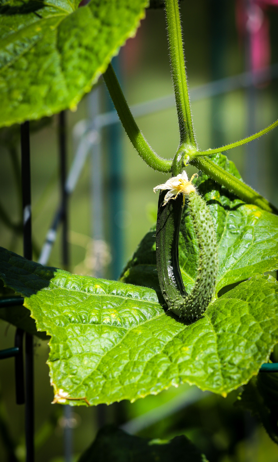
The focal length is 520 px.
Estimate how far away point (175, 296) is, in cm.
27.5
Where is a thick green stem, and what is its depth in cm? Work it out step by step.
Position in the image: (132, 124)
Endpoints: (104, 74), (159, 171)
Apparent size = √((159 − 104)² + (171 − 74)²) = 112 px
Actual size ≈ 6.1 cm
Depth = focal length × actual size ÷ apparent size = 520 × 6.1 ÷ 112 = 28.3 cm
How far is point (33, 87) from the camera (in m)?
0.22
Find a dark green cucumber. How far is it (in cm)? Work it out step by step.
Position in the image: (171, 253)
Endpoints: (178, 157), (190, 318)
Apparent size = √((190 − 178)² + (318 − 157)²) = 161 px
Actual size ≈ 8.4 cm
Depth = focal length × actual size ÷ apparent size = 520 × 8.4 ÷ 161 = 27.1 cm
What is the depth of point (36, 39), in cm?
23.5
